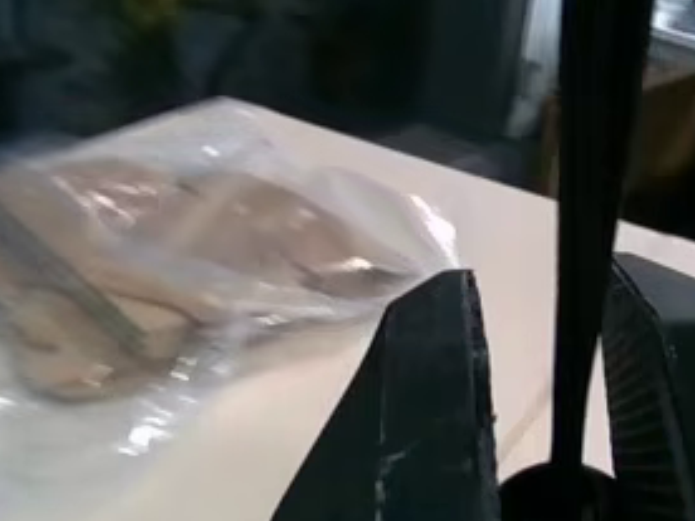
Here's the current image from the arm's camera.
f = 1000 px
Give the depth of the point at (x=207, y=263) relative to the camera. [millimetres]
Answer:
Approximately 508 mm.
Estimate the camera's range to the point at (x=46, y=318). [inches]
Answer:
Maybe 18.3 in.
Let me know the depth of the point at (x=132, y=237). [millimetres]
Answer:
Close to 517 mm.
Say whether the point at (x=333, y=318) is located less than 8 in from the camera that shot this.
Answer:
No.
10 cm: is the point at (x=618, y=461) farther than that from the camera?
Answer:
No.
